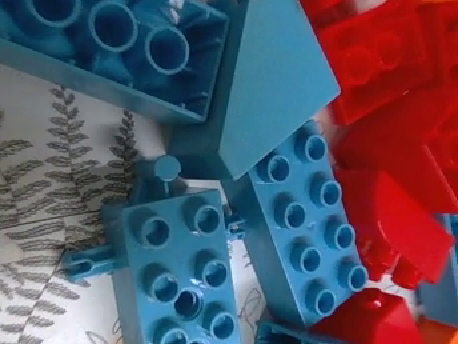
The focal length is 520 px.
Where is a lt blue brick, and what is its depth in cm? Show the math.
Location: (300, 235)
Opposite edges: (246, 247), (344, 210)
Span in the image = √((344 − 246)² + (247 − 210)²) = 105 px
Actual span ≈ 3.6 cm
Depth = focal length × actual span ÷ span in the image = 520 × 3.6 ÷ 105 = 17.8 cm
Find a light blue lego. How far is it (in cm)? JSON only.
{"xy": [80, 22], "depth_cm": 13.2}
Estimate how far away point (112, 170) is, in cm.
15.8
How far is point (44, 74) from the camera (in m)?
0.135
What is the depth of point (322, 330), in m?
0.184
